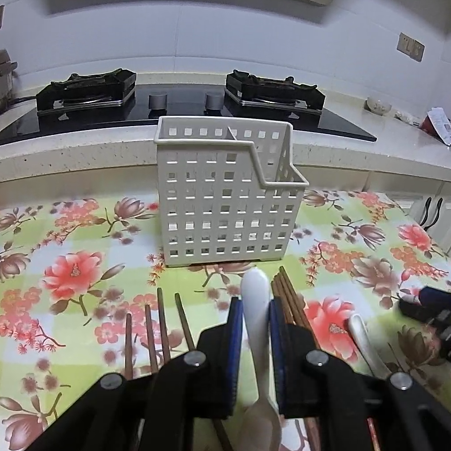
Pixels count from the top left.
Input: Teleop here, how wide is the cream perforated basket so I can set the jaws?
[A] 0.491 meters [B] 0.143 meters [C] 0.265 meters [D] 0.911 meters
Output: [B]
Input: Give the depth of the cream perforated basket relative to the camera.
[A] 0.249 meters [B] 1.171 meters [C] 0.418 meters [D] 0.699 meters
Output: [A]
